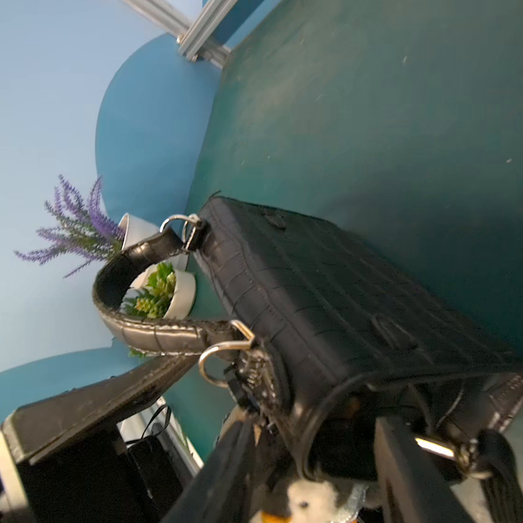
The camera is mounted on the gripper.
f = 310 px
How distant is the spot at 326,298 from the gripper fingertips in cm? -> about 6.4 cm
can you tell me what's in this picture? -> a black crocodile-textured handbag lies on a dark green surface with dark gripper fingers at its open end, and there are two small potted plants and a blue and white wall behind it.
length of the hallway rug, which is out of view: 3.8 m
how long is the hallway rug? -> the hallway rug is 3.8 m long.
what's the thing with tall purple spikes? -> it's a lavender-like plant in a white pot.
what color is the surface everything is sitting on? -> it's a dark green surface.
